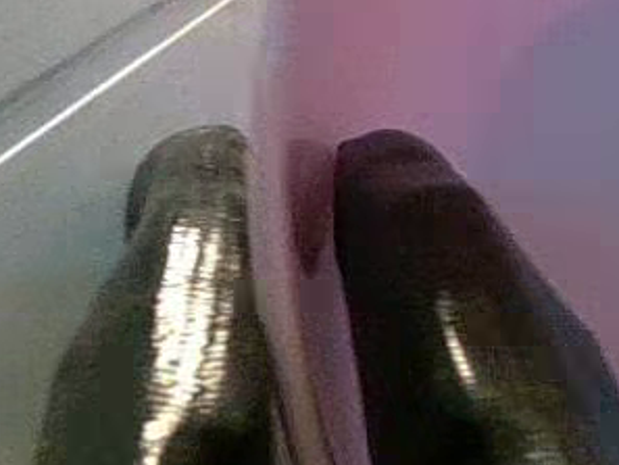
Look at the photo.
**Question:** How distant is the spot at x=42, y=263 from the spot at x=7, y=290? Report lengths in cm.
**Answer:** I get 0.5 cm.

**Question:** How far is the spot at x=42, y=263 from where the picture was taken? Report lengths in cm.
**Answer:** Somewhere near 9.5 cm.

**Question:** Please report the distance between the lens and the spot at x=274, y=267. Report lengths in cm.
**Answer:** The spot at x=274, y=267 sits about 7.5 cm away.

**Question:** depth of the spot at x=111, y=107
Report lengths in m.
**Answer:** Close to 0.107 m.

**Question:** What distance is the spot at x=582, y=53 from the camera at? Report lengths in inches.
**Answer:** 4.7 in.

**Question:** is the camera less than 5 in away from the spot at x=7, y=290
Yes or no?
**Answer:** Yes

